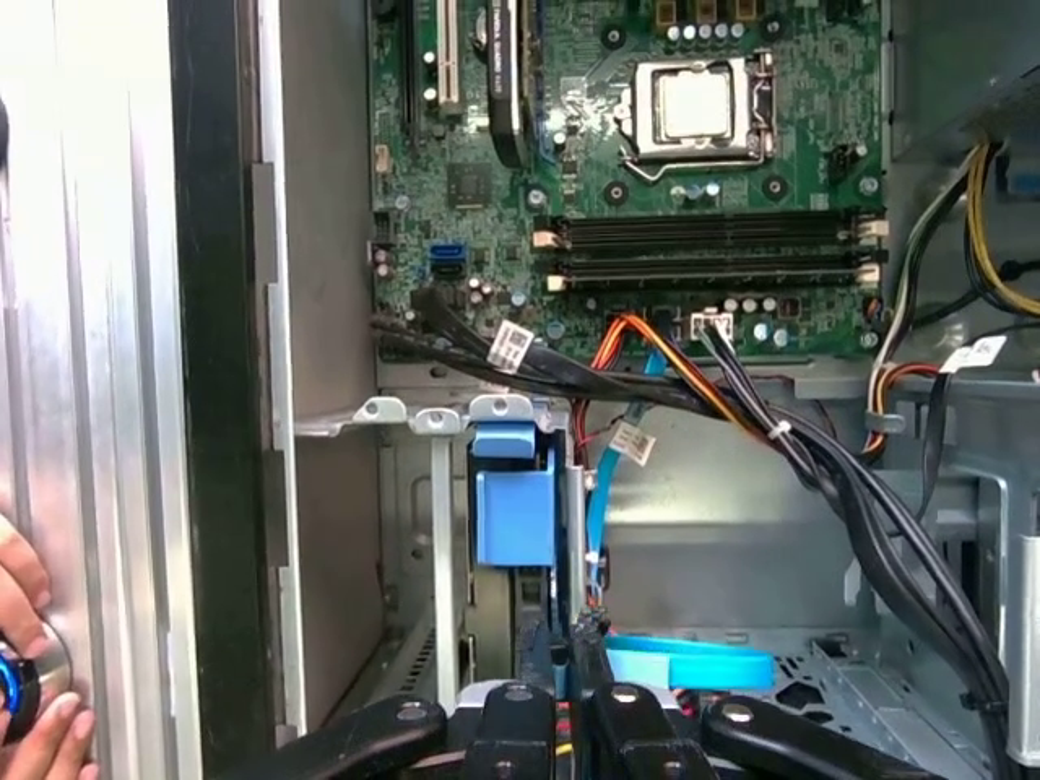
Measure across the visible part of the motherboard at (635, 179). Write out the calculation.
Actual span ≈ 24.3 cm
Endpoints: (374, 179), (883, 179)
Apparent span = 883 - 374 = 509 px
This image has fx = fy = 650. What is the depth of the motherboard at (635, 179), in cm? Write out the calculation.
Depth = focal length · actual span / apparent span = 650 · 24.3 / 509 = 31.0 cm
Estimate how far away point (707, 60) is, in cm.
29.9
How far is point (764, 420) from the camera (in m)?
0.253
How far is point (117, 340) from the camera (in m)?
0.350
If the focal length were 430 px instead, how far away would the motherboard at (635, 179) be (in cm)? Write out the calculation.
Depth = focal length · actual span / apparent span = 430 · 24.3 / 509 = 20.5 cm
